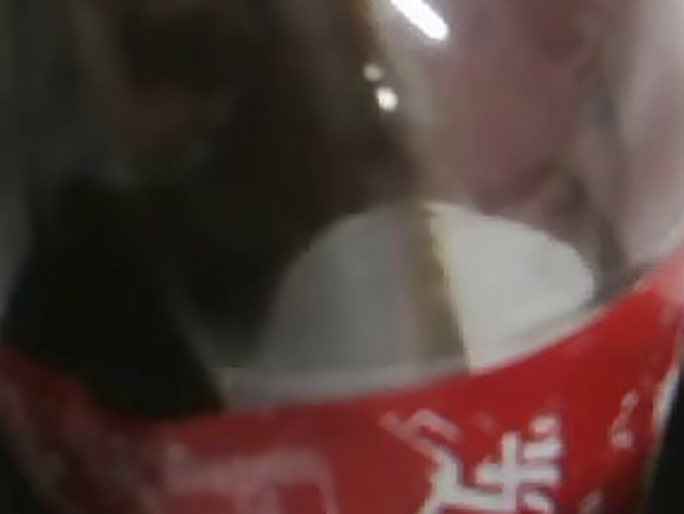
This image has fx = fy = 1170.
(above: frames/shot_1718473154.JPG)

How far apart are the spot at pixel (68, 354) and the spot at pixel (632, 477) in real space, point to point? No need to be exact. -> 42 mm
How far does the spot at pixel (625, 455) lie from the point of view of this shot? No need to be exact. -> 86 mm
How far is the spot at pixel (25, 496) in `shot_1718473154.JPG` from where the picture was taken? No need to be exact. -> 98 mm
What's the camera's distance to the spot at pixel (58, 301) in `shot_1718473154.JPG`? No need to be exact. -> 77 mm
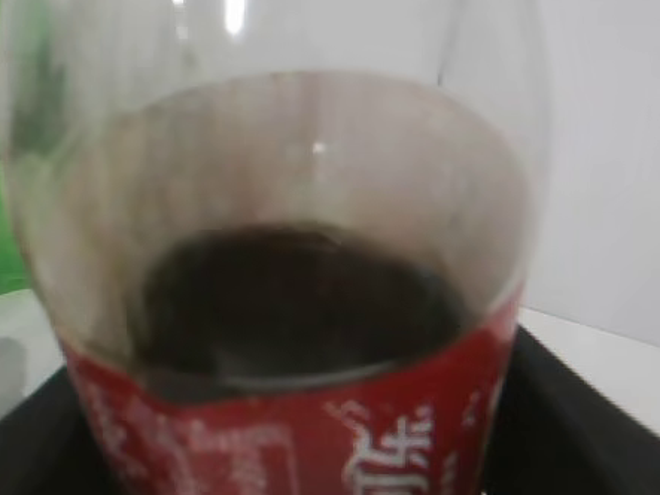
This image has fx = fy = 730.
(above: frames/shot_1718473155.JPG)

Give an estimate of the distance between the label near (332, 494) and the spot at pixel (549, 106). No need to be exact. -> 313 mm
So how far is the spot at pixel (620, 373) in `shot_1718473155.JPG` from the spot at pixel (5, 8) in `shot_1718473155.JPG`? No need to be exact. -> 348 mm
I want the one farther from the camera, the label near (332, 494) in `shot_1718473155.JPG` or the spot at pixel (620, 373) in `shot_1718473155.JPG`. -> the spot at pixel (620, 373) in `shot_1718473155.JPG`
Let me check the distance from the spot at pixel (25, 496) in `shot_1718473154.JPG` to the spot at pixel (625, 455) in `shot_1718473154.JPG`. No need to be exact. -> 47 mm
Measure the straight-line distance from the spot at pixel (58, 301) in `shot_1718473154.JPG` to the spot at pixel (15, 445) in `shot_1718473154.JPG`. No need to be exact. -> 19 mm
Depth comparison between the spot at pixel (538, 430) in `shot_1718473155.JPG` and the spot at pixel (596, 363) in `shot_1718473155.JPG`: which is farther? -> the spot at pixel (596, 363) in `shot_1718473155.JPG`
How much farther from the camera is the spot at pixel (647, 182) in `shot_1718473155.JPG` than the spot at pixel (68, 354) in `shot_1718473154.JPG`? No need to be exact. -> 288 mm
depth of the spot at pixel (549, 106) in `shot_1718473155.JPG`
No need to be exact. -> 356 mm
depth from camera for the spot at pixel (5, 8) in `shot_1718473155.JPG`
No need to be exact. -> 304 mm
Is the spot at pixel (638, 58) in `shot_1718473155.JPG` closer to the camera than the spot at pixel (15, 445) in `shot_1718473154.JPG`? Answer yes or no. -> no
